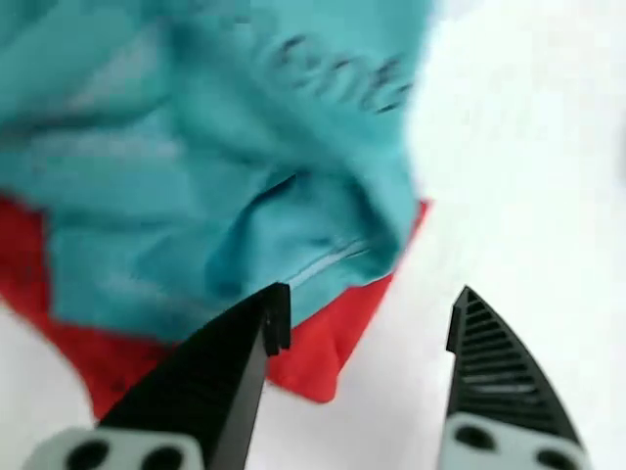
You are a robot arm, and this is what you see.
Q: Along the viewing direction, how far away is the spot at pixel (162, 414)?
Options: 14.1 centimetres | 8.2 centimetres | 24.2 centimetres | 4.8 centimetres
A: 8.2 centimetres
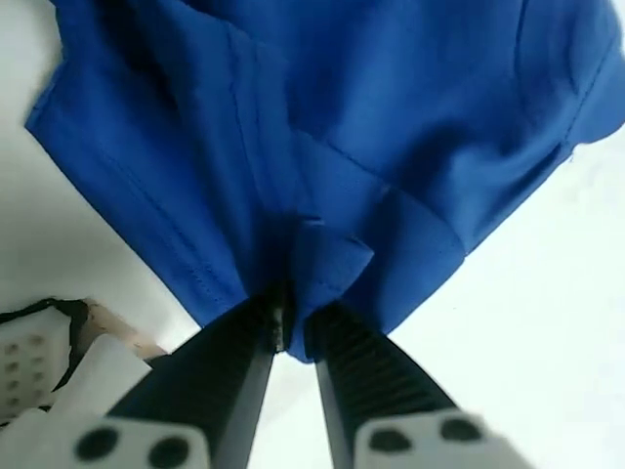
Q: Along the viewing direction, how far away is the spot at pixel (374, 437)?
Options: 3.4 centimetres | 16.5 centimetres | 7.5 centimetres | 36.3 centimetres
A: 7.5 centimetres
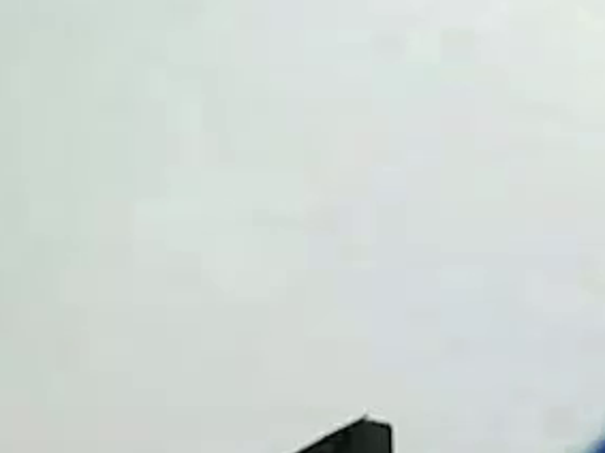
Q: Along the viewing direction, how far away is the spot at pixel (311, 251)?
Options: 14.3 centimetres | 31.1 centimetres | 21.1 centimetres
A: 31.1 centimetres
